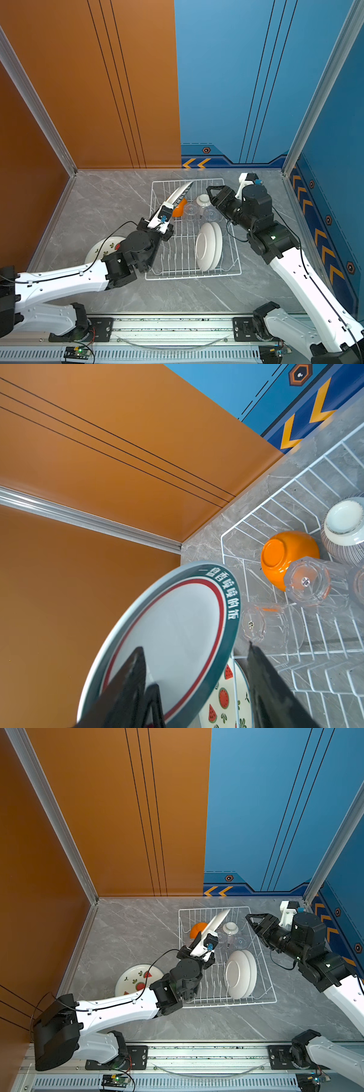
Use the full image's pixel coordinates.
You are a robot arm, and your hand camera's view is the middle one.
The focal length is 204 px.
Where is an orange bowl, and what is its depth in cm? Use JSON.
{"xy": [286, 556], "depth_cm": 36.7}
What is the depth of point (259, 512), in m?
0.567
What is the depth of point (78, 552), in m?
0.774
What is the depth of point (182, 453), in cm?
57.7
